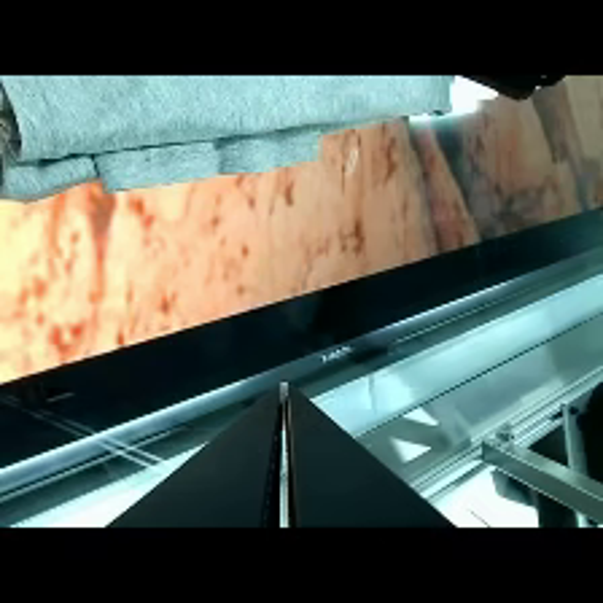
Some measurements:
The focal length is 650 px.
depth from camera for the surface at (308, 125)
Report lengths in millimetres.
413 mm

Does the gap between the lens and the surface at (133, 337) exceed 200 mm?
yes

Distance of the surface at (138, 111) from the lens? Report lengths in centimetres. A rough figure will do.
33 cm

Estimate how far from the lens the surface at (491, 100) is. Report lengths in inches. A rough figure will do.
23 in

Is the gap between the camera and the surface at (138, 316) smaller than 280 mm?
no

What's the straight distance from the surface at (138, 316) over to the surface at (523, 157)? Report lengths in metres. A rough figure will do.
0.41 m

